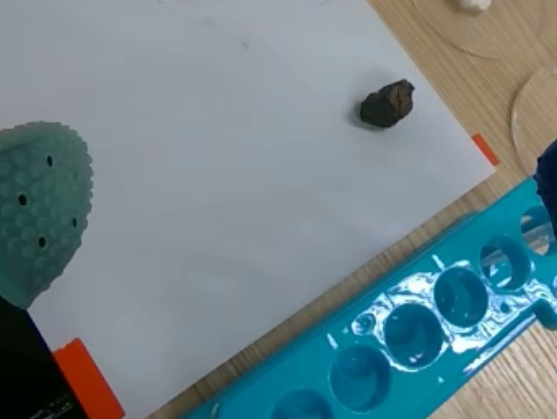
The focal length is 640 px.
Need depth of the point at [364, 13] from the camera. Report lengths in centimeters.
32.9 cm.
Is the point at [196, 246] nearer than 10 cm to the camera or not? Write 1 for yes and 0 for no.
0
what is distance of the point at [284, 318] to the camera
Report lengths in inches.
10.7 in.
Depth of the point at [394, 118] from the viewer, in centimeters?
29.7 cm.
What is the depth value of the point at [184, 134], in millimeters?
289 mm.
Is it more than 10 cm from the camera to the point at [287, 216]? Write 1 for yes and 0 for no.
1
